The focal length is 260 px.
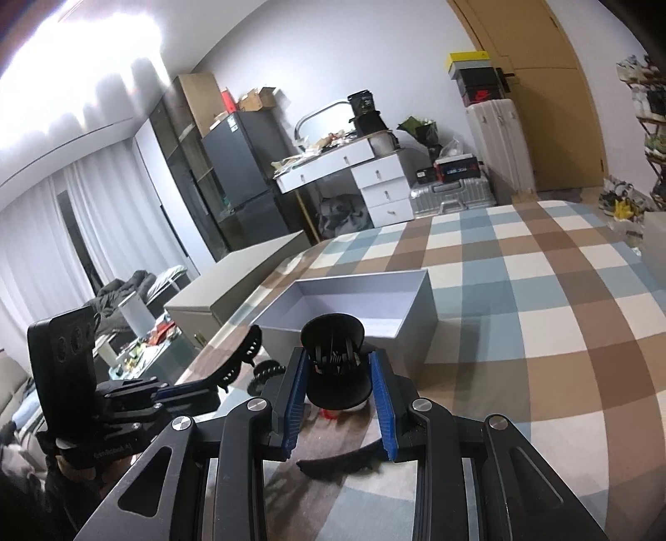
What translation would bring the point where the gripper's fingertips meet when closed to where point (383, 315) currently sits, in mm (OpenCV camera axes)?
(48, -6, 162)

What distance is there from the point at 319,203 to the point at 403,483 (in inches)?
85.84

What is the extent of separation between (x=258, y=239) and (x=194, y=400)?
2243 millimetres

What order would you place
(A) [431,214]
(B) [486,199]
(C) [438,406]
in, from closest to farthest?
(C) [438,406] < (B) [486,199] < (A) [431,214]

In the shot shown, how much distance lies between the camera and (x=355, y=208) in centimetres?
204.3

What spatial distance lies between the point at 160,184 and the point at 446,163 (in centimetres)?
302.4

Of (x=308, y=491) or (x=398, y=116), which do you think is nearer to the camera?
(x=308, y=491)

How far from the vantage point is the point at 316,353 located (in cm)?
12.0

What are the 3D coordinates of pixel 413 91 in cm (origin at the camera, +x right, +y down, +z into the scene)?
(54.7, -148.0, 144.3)

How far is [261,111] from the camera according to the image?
1844 mm

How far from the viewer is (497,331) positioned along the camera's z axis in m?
0.216

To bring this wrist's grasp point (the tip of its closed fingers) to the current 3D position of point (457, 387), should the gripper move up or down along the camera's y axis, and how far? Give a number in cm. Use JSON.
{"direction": "down", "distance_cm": 4.5}

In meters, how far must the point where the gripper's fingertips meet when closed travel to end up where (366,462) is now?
0.098

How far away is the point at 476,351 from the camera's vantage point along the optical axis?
208 mm

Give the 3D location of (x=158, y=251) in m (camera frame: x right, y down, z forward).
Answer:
(-2.362, -0.482, 2.700)

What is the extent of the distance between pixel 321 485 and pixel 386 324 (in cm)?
18.5

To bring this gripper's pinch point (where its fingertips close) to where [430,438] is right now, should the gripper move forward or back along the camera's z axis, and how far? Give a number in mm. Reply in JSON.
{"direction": "back", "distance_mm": 70}

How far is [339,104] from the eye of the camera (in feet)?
5.477

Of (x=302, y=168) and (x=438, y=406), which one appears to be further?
(x=302, y=168)

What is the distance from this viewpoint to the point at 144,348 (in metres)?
0.797

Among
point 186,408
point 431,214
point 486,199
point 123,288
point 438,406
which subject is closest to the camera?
point 438,406

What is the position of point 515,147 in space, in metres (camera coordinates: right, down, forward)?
(1.003, -0.815, 1.057)

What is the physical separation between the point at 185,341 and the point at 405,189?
1.516 meters

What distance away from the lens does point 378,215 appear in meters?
1.751

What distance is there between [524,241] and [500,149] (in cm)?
124.5

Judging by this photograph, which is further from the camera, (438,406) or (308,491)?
(308,491)

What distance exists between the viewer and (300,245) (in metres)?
0.703
